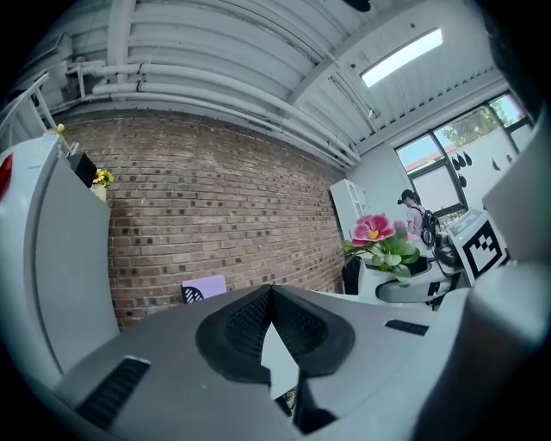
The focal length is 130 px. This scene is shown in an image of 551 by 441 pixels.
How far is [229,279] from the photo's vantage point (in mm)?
803

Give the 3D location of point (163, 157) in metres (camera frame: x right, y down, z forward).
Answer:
(-0.826, -0.467, 0.732)

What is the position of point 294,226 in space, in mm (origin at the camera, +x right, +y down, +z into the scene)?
(193, 60, 1286)

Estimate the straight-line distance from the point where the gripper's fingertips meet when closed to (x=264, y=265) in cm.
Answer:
92.9

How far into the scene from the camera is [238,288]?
32.30 inches

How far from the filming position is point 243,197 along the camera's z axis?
104.2cm

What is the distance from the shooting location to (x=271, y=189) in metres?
1.25

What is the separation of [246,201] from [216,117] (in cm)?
102.7

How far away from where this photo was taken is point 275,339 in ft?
1.08

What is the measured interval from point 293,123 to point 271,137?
32.7 centimetres

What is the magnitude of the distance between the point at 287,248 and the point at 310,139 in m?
1.62

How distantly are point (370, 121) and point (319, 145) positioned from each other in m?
1.26

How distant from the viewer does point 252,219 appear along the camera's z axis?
1.04 m

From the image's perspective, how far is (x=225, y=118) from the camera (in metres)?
1.17

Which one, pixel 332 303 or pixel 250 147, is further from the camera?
pixel 250 147

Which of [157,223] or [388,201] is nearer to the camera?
[157,223]

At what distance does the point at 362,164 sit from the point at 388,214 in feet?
4.07

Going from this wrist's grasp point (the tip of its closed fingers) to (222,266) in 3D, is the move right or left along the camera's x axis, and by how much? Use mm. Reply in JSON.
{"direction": "left", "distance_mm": 354}

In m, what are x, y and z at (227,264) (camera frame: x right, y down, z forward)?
(-0.318, 0.304, 0.826)

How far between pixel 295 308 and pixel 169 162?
3.767 ft

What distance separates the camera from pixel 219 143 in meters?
1.05

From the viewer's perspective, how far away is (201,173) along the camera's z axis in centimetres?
88.8

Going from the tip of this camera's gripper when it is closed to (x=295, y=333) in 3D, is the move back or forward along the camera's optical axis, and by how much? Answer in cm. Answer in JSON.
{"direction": "back", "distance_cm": 4.5}

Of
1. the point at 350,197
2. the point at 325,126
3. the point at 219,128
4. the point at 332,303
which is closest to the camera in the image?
the point at 332,303

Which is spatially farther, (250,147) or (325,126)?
(325,126)

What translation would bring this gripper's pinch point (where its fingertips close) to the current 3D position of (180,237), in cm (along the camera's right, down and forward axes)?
(-59.4, 5.4, 59.2)

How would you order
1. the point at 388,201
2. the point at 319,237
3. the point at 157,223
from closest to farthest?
the point at 157,223
the point at 319,237
the point at 388,201
